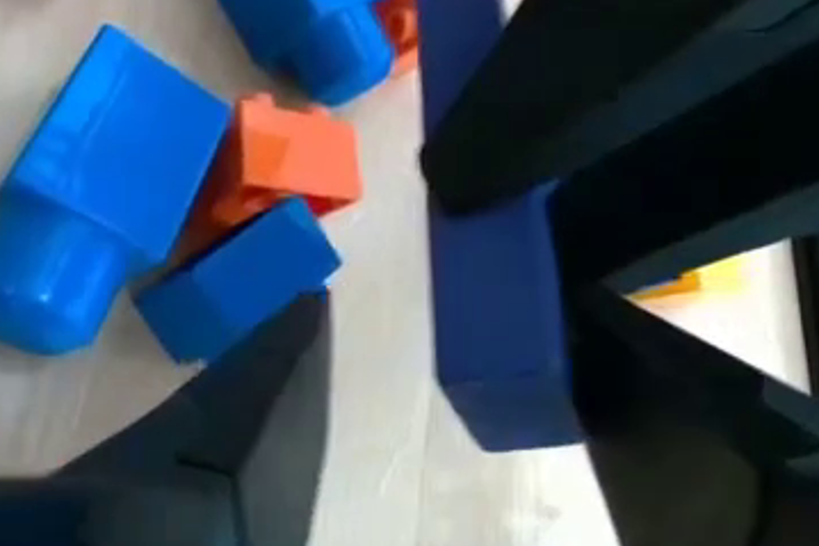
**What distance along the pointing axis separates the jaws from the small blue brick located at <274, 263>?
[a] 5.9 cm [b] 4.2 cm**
[b] 4.2 cm

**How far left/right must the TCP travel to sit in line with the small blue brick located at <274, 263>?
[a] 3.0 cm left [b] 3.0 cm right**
[a] 3.0 cm left

